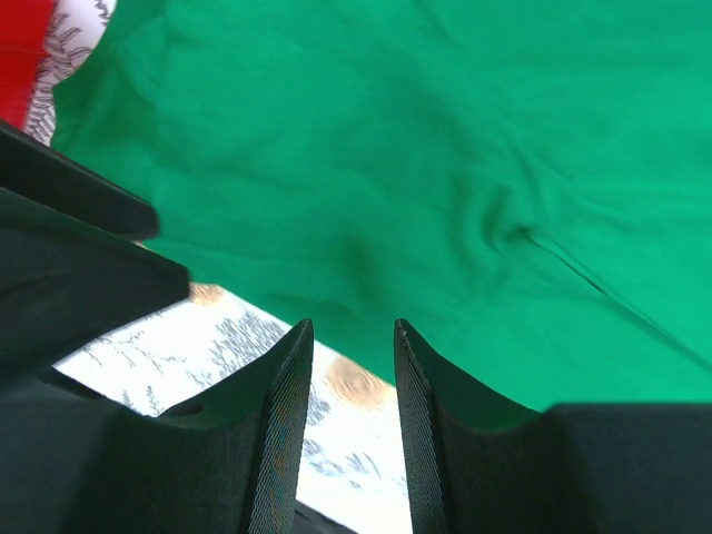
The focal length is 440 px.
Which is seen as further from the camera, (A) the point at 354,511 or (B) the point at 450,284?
(A) the point at 354,511

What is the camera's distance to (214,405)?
0.076 meters

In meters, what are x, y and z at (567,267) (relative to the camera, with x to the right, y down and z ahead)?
(0.095, -0.002, 0.195)

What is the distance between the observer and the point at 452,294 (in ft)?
0.692

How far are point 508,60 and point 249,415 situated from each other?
0.548ft

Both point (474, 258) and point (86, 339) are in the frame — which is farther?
point (474, 258)

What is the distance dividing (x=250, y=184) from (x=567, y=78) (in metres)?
0.143

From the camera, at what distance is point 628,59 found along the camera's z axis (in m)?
0.168

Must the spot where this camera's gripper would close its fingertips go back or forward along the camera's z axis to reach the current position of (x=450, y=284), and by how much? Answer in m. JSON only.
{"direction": "forward", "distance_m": 0.060}

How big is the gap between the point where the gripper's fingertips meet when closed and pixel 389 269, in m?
0.068

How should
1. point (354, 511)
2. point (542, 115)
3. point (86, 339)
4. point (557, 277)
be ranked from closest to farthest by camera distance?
point (86, 339) < point (542, 115) < point (557, 277) < point (354, 511)

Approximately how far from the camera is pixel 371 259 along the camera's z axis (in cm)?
21.1

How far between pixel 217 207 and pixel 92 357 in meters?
0.148

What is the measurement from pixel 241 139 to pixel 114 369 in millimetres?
182

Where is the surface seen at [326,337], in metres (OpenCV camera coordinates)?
(-0.016, 0.035, 0.234)

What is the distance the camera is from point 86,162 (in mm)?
207

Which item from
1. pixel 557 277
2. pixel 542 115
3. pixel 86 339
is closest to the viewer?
pixel 86 339

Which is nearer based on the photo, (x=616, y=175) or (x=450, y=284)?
(x=616, y=175)

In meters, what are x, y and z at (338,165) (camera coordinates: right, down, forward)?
(-0.008, -0.048, 0.196)

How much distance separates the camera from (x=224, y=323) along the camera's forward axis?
0.823ft

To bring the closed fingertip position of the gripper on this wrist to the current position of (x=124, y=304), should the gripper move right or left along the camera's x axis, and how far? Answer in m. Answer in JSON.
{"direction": "left", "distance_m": 0.064}

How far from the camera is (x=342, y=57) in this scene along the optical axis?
7.11 inches

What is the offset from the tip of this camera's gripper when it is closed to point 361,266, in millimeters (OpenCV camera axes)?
(4, -22, 65)

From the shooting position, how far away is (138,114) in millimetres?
202

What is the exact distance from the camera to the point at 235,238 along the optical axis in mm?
221

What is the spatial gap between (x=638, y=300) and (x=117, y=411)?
21.9cm

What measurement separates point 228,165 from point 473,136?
0.365 feet
